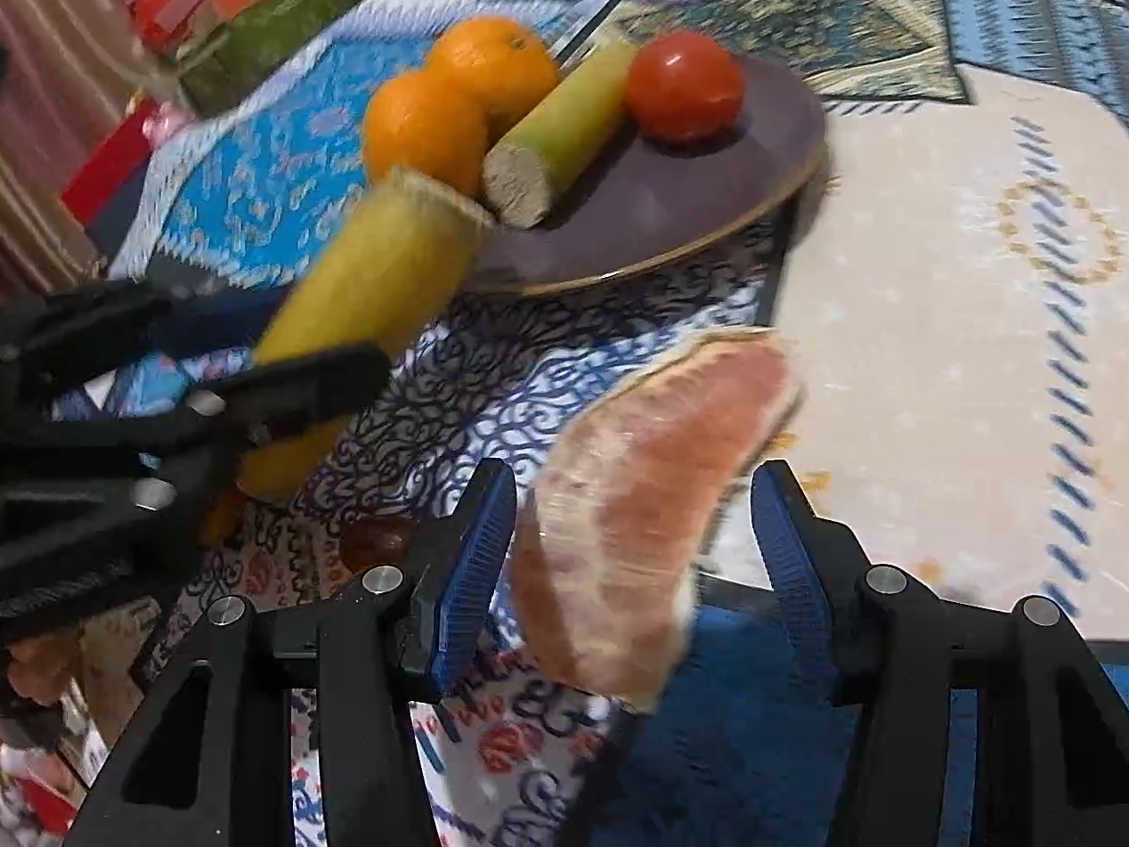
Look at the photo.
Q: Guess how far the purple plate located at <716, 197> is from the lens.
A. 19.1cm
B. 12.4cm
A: A
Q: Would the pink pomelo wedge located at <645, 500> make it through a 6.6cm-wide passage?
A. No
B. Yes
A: B
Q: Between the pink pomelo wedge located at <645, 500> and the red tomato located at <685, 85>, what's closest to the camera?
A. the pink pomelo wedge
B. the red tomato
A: A
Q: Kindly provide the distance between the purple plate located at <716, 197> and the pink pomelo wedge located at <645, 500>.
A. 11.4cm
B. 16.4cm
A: A
